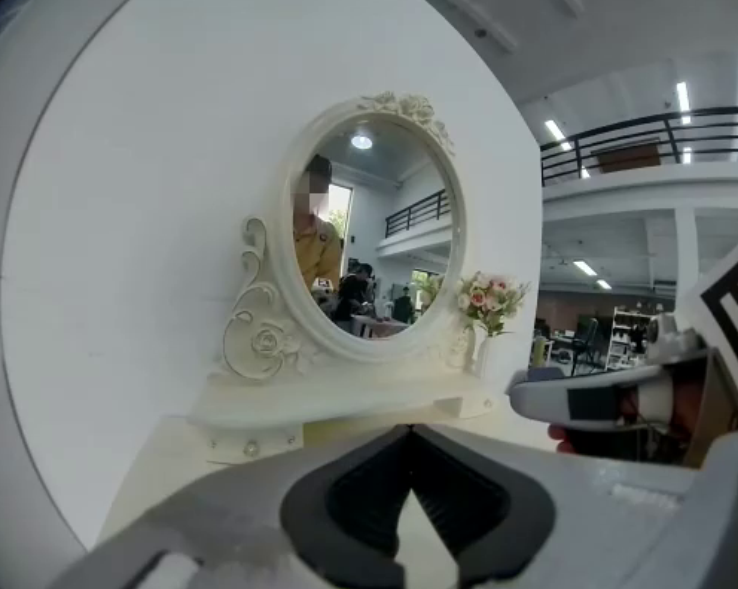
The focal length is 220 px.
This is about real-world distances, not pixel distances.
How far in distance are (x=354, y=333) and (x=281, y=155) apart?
0.403 meters

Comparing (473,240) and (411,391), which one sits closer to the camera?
(411,391)

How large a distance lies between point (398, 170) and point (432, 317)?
0.399m

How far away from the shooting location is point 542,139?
358.3 cm

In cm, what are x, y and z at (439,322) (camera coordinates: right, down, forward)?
(18.6, 7.3, 57.0)

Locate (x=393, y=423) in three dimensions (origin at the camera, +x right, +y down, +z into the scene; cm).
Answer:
(5.2, 30.4, 47.9)

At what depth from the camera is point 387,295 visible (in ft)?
1.780

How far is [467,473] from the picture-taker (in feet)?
0.175

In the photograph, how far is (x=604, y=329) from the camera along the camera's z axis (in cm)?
371.3

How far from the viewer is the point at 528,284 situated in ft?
2.767

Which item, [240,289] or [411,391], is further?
[411,391]

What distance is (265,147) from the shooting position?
396 millimetres

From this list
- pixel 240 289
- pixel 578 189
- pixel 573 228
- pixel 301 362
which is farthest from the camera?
pixel 573 228

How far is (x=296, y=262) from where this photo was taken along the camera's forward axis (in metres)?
0.426

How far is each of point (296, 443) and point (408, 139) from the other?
0.740m

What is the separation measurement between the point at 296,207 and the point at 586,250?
5045 mm

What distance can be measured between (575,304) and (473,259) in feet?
20.841

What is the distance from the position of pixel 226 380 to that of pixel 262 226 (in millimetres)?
292

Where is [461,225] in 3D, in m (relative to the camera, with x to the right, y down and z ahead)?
(0.265, -0.205, 0.603)

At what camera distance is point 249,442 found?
29.2cm

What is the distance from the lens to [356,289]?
50.5cm

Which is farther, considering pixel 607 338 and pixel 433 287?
pixel 607 338

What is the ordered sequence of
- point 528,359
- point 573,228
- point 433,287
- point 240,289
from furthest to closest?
point 573,228
point 528,359
point 433,287
point 240,289
